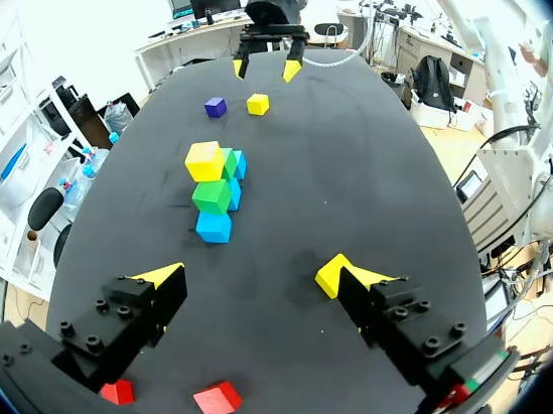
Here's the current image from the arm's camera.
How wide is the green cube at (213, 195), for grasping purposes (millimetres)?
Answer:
41 millimetres
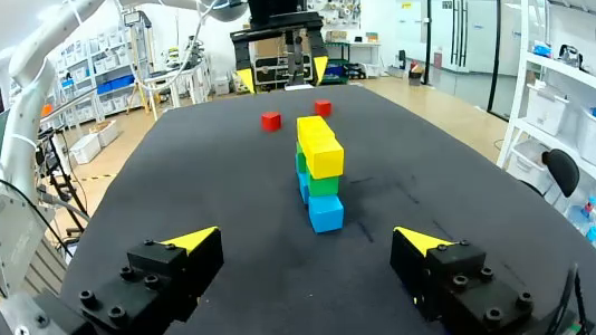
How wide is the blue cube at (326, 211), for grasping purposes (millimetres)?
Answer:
34 millimetres
